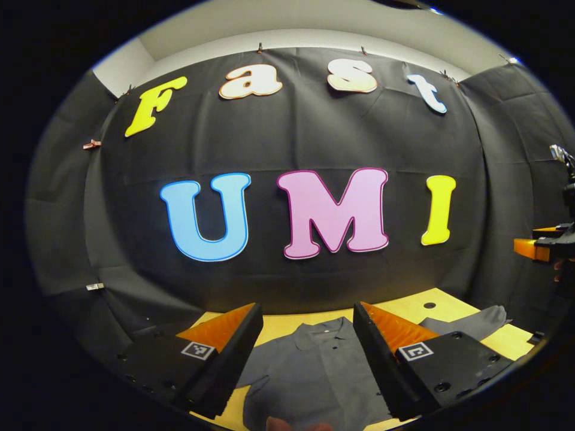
In this image, the depth of the wooden table at pixel (405, 306) is roughly 563mm.
Checking the spot at (312, 144) against the grey collared shirt at pixel (315, 365), the one with less depth is the grey collared shirt at pixel (315, 365).
In this photo, of the spot at (369, 157) and the spot at (185, 276), the more distant one is the spot at (185, 276).
In camera coordinates, the spot at (446, 237) has a depth of 561mm.
Of the two, the spot at (269, 108) and the spot at (212, 345), the farther is the spot at (269, 108).
Straight-line distance, the grey collared shirt at pixel (315, 365) to the spot at (326, 208): 527mm.
The spot at (326, 208) is at a depth of 578mm.
